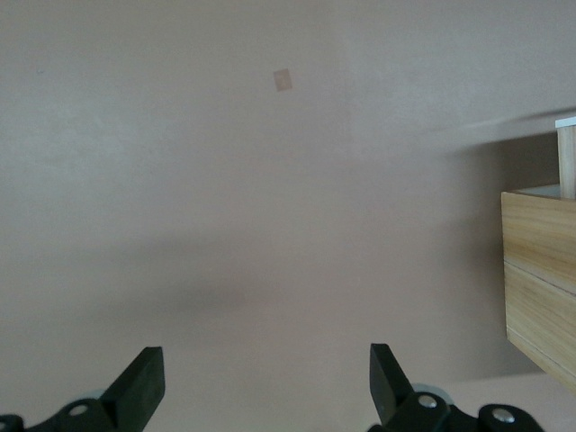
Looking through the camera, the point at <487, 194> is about 54.9 cm away.
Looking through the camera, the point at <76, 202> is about 56.7 cm away.
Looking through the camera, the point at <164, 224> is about 57.0 cm away.
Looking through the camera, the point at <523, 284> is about 52.6 cm away.
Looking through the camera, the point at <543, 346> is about 49.6 cm away.
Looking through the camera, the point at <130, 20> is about 51.8 cm away.
